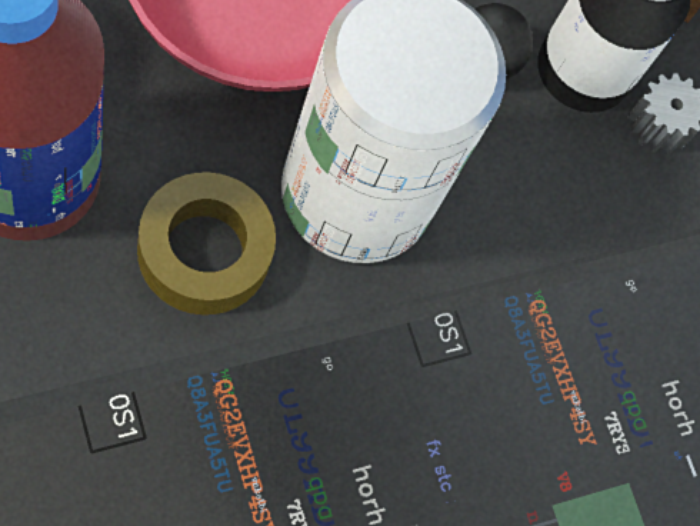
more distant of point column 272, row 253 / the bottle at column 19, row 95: point column 272, row 253
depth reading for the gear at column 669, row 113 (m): 0.633
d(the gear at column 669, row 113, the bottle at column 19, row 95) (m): 0.295
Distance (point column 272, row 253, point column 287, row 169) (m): 0.036
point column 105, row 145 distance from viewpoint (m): 0.603
